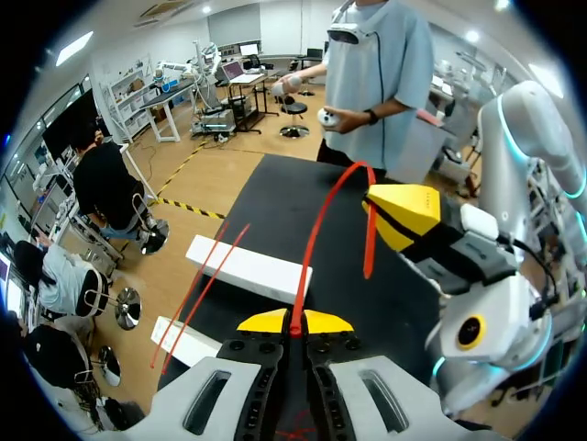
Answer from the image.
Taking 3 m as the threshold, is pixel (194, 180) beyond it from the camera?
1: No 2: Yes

1

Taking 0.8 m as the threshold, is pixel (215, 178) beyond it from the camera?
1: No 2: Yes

2

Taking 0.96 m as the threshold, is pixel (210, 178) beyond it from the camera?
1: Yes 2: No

1

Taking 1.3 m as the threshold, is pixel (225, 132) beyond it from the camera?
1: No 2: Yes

2

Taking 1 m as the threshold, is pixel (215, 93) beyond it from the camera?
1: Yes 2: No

1

